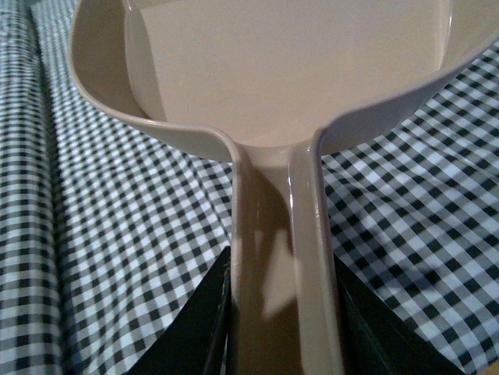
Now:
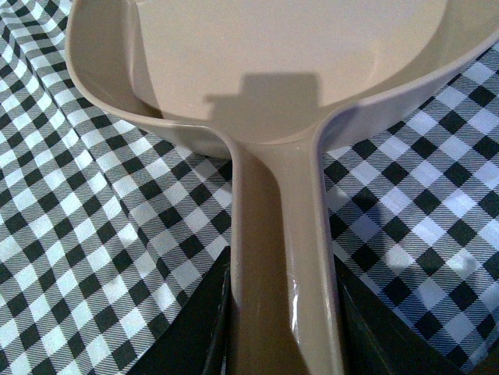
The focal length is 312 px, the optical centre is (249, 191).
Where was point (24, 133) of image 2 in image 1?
[186, 210]
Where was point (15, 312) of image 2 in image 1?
[172, 309]
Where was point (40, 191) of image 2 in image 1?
[193, 245]
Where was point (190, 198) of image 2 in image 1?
hidden
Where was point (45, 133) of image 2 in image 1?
[198, 212]
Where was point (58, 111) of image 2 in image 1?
[206, 201]
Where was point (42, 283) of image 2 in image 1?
[189, 296]
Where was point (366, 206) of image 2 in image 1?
[376, 286]
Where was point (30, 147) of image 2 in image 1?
[189, 219]
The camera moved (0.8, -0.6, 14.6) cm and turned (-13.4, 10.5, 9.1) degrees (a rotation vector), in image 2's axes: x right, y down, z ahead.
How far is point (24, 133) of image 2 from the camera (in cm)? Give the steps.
In image 1: (186, 210)
Lens distortion: small
Corrected for the turn = (186, 210) rotated by (13.4, -10.5, -9.1) degrees = (121, 151)
Shift in x = 121 - 24 = 97 px
Pixels from centre = 121 - 249 = -128 px
Depth = (focal length * move right - pixels from centre * move ahead) / shift = (312 * 0.8 - (-128) * 14.6) / 97 = (249.6 - (-1868.8)) / 97 = 2118.4 / 97 = 21.8 cm
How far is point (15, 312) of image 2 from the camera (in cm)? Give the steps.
In image 1: (172, 309)
Lens distortion: small
Corrected for the turn = (172, 309) rotated by (13.4, -10.5, -9.1) degrees = (129, 250)
Shift in x = 129 - 15 = 114 px
Pixels from centre = 129 - 249 = -120 px
Depth = (focal length * move right - pixels from centre * move ahead) / shift = (312 * 0.8 - (-120) * 14.6) / 114 = (249.6 - (-1752)) / 114 = 2001.6 / 114 = 17.6 cm
